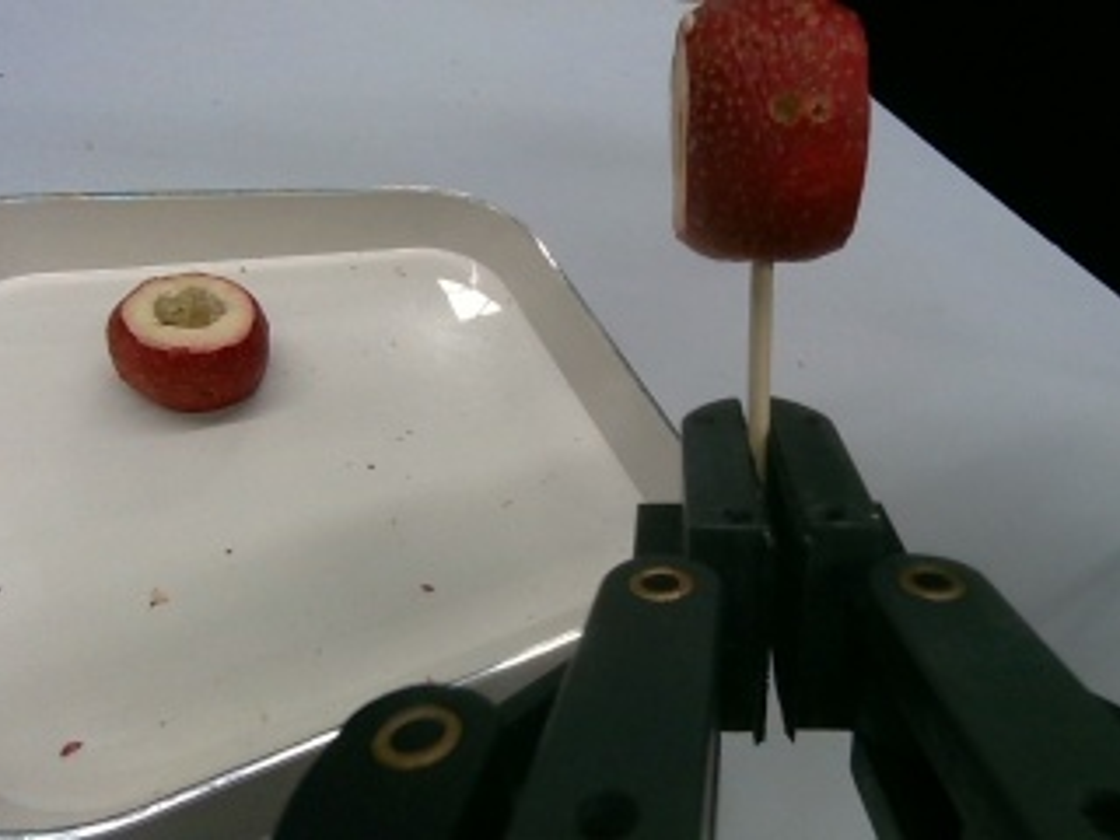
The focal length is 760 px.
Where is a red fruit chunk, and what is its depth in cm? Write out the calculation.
Location: (183, 327)
Edge pixels: (187, 274), (187, 411)
Size in pixels = 411 - 274 = 137 px
Real size: about 3.2 cm
Depth = focal length * real size / size in pixels = 760 * 3.2 / 137 = 17.8 cm
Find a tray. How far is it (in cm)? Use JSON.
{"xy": [211, 572], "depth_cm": 14.9}
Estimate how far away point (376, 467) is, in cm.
17.7
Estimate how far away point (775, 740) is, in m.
0.17
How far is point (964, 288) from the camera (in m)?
0.35
